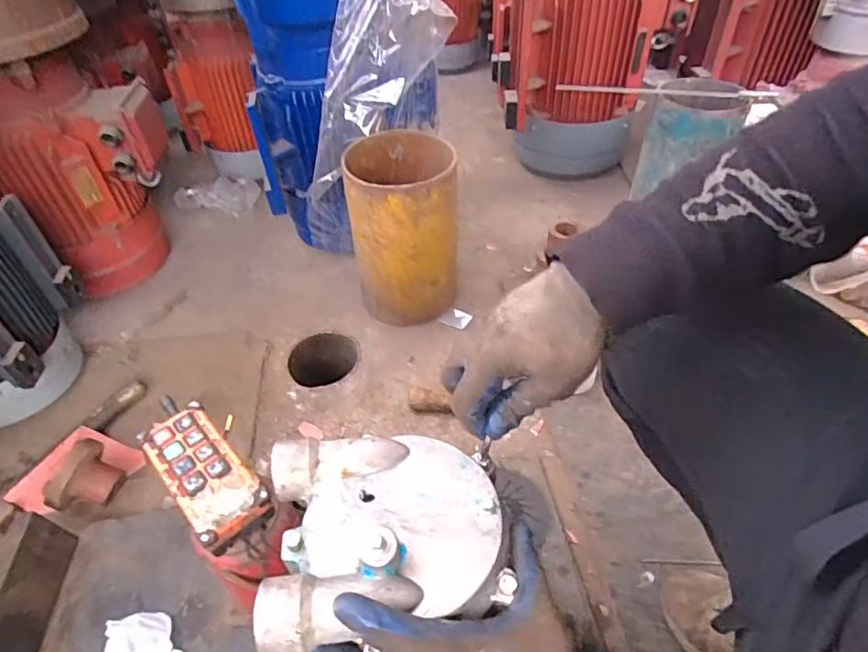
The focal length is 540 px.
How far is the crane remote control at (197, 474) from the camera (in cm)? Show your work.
Opposite edges: (162, 398), (261, 518)
True span parallel to the image plane ≈ 16.6 cm
Apparent span = sqrt((261 - 162)^2 + (518 - 398)^2) = 156 px
Distance from the camera = focal length * true span / apparent span = 540 * 16.6 / 156 = 57.5 cm
